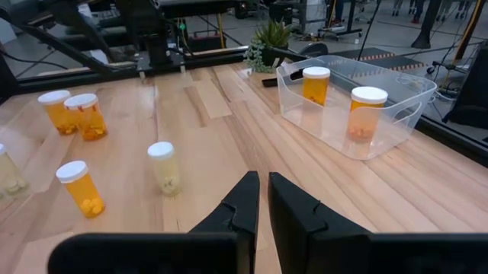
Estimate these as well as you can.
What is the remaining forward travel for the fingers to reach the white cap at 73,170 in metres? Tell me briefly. Looks like 0.123 m.
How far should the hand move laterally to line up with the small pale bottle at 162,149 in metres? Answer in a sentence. I'd say 0.099 m to the left.
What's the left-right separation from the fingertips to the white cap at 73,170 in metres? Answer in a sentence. I'd say 0.181 m to the left.
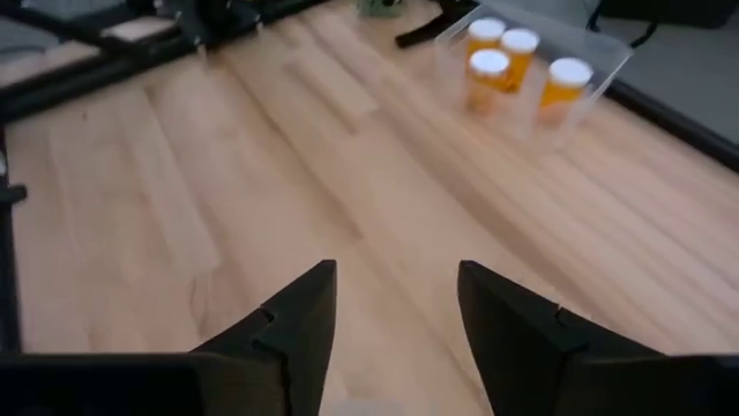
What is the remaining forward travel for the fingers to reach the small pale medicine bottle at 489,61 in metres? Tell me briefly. Looks like 0.400 m.
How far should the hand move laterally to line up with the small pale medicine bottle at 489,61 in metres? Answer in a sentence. I'd say 0.140 m to the right.
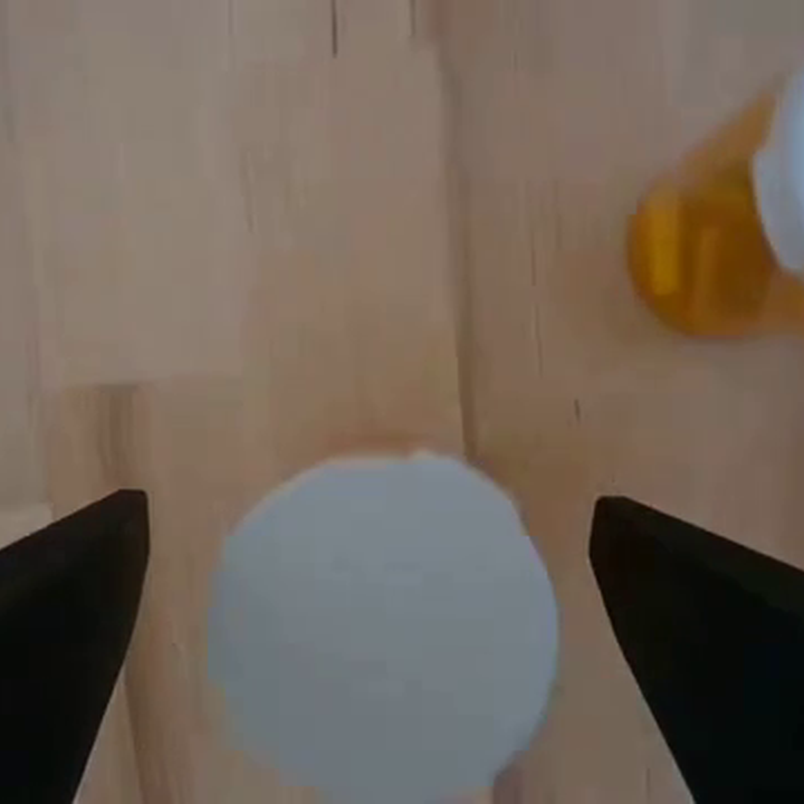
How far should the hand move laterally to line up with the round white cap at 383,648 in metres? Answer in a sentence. I'd say 0.002 m to the left.
